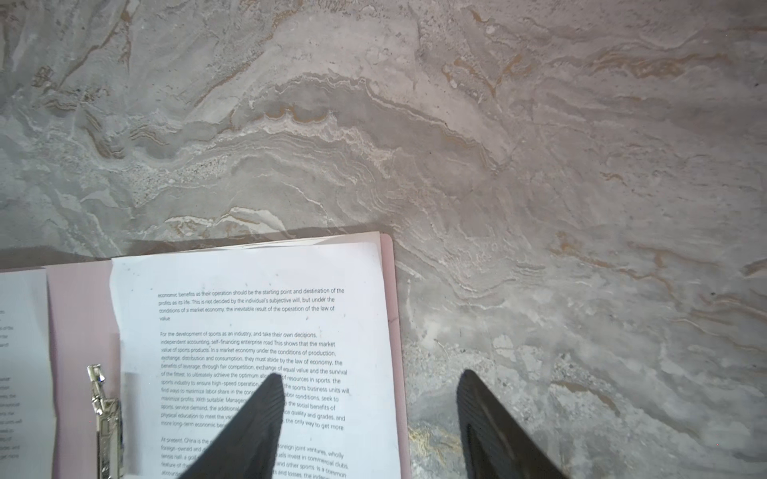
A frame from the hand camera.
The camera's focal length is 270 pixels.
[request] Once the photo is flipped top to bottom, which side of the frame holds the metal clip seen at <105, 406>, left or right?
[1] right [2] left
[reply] [2]
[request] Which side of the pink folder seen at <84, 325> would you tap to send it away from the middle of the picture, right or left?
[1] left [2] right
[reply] [2]
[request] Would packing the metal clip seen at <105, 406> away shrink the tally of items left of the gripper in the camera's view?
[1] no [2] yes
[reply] [2]
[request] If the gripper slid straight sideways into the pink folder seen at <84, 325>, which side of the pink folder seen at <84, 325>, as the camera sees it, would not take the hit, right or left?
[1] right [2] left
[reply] [2]
